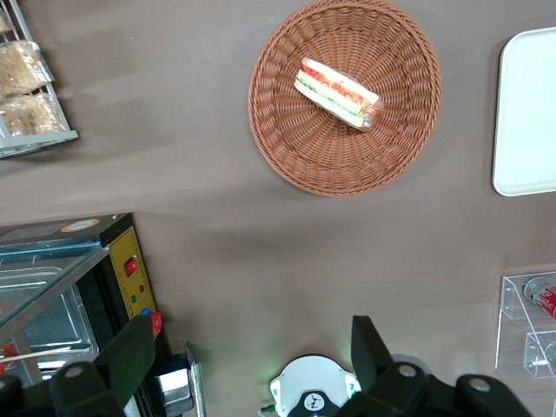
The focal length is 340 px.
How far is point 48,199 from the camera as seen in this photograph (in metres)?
0.626

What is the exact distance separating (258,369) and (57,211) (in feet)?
1.712

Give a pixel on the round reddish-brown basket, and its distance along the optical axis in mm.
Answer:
(287, 148), 569 mm

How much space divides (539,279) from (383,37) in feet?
1.792

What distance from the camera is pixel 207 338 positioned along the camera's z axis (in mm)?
718

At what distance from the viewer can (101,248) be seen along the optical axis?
0.510 meters

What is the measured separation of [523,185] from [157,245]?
684mm

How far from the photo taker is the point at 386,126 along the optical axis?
1.844 feet

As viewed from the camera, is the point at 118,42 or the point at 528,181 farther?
the point at 528,181

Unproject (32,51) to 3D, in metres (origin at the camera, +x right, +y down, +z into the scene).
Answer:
(-0.385, -0.251, 0.522)

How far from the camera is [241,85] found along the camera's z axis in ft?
1.826

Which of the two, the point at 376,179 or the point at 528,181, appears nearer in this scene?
the point at 376,179

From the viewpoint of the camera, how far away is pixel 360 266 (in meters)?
0.656

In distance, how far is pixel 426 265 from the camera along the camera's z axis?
2.143 ft

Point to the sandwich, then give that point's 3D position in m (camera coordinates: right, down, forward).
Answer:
(339,94), at (0.082, -0.165, 0.466)

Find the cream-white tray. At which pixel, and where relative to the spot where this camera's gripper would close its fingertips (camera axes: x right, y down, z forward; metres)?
[530, 114], offset (0.431, -0.218, 0.398)

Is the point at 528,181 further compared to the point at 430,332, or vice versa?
the point at 430,332

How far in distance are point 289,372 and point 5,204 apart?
642 mm

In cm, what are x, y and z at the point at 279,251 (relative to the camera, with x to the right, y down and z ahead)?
(-0.2, 7.4, 65.1)

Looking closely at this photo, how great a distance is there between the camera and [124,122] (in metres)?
0.579
